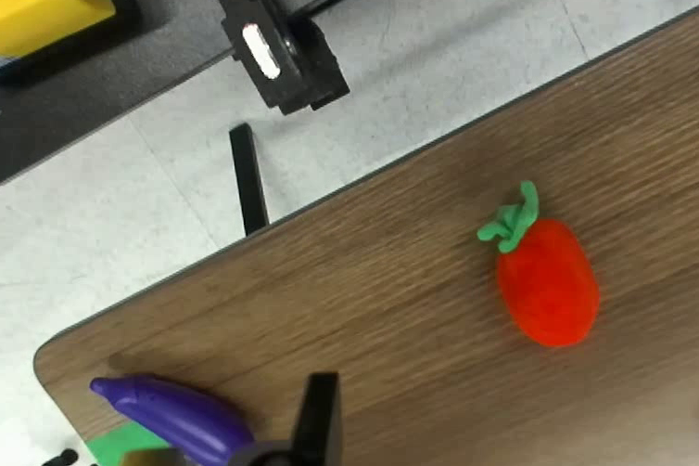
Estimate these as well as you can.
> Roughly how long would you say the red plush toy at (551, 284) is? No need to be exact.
Approx. 7 centimeters.
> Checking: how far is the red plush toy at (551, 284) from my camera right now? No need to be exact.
Approx. 29 centimeters.
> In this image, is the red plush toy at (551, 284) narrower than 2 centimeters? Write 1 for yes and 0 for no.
0
